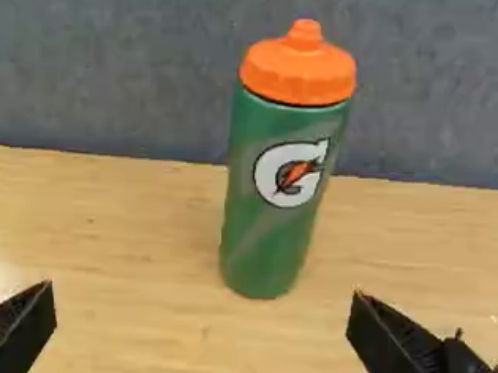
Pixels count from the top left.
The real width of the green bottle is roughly 7 cm.
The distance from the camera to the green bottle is 21 cm.
